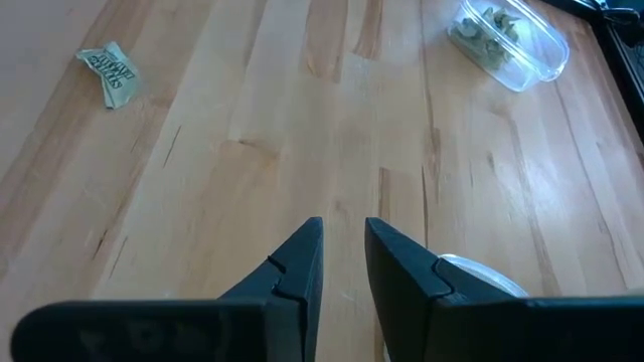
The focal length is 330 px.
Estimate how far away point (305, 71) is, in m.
0.309
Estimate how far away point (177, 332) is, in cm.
3.6
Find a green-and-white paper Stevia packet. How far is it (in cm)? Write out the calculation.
Position in the image: (106, 60)
Edge pixels: (98, 49), (129, 100)
Span in pixels = sqrt((129 - 98)^2 + (100 - 49)^2) = 60 px
True span: about 4.6 cm
Distance = focal length * true span / span in pixels = 330 * 4.6 / 60 = 25.3 cm
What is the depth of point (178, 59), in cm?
27.0
